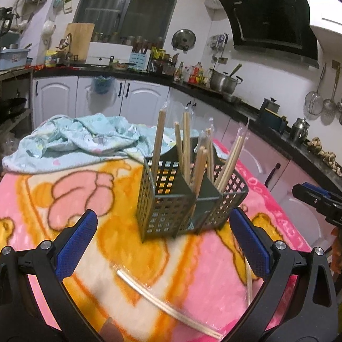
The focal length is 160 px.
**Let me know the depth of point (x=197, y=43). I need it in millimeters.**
~1568 millimeters.

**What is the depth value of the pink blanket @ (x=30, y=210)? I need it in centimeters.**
~21.2 centimeters.

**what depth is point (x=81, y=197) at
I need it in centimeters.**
~28.7 centimeters.

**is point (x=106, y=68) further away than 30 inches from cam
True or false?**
True.

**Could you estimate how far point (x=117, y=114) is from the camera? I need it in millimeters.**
~1338 millimeters.

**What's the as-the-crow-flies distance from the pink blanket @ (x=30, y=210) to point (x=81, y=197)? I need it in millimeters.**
~115 millimeters.

